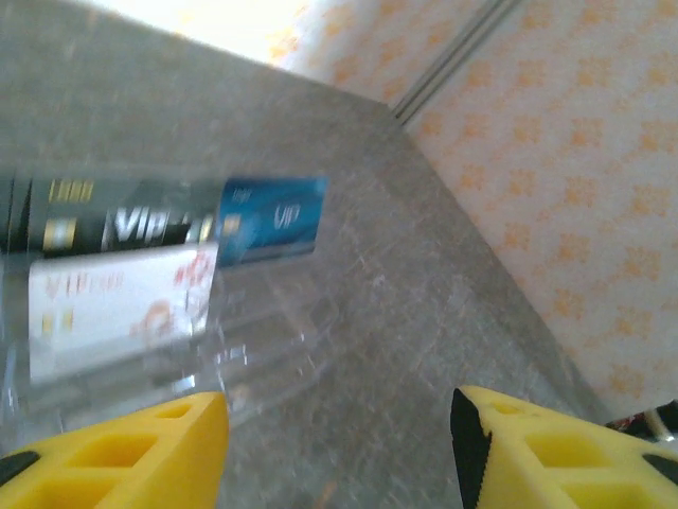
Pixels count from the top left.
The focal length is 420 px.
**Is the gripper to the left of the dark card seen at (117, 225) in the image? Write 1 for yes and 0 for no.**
0

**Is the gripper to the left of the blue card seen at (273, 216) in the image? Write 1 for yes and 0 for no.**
0

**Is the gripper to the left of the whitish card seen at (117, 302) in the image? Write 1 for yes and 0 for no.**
0

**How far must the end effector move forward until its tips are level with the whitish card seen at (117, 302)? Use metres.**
0.090 m

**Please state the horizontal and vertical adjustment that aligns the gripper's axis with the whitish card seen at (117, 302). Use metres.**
0.101 m to the left, 0.030 m down

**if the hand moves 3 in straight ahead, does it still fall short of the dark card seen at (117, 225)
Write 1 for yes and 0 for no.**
1

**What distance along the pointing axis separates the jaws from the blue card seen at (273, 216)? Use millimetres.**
175 mm

